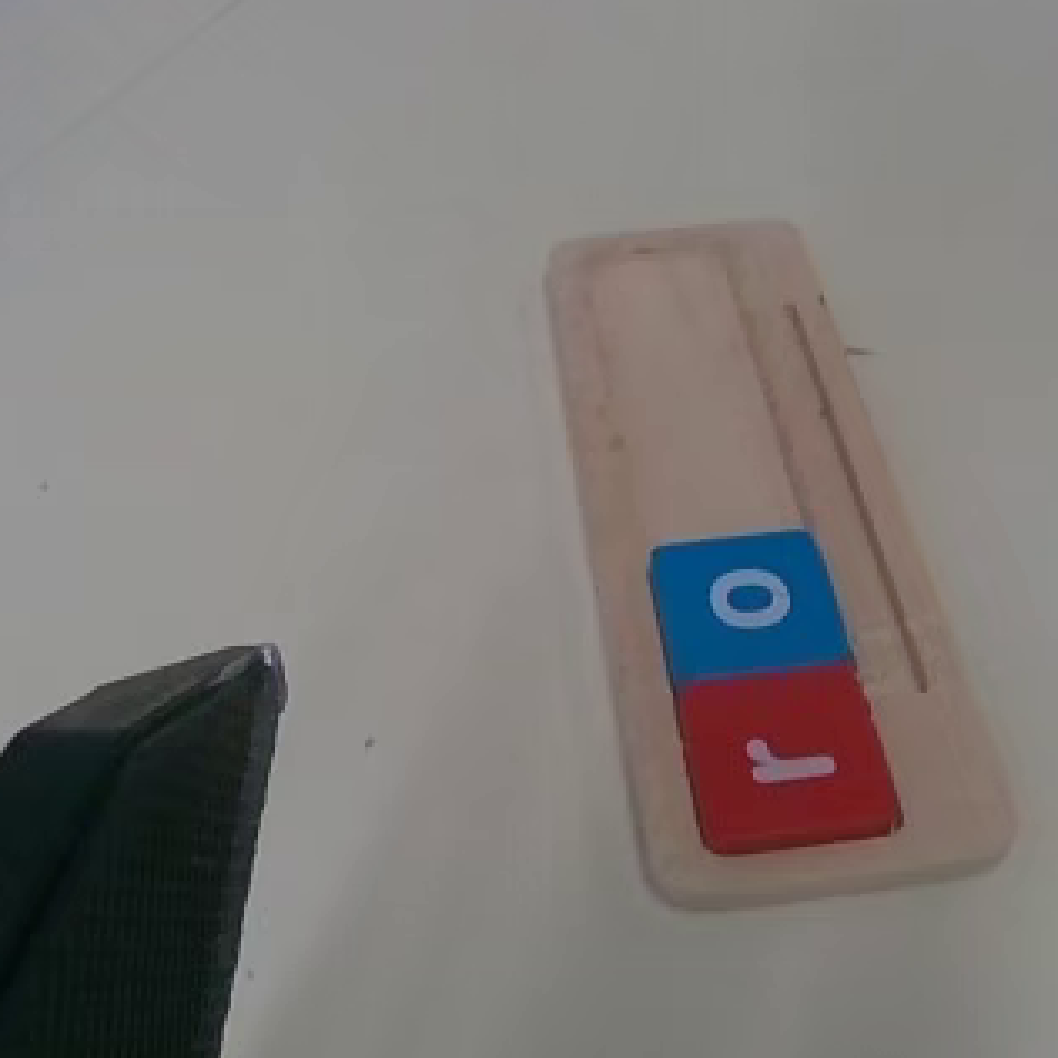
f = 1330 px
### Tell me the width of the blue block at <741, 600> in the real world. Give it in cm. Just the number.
3.1

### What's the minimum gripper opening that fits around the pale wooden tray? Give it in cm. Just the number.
5.9

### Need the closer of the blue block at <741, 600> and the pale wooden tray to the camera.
blue block

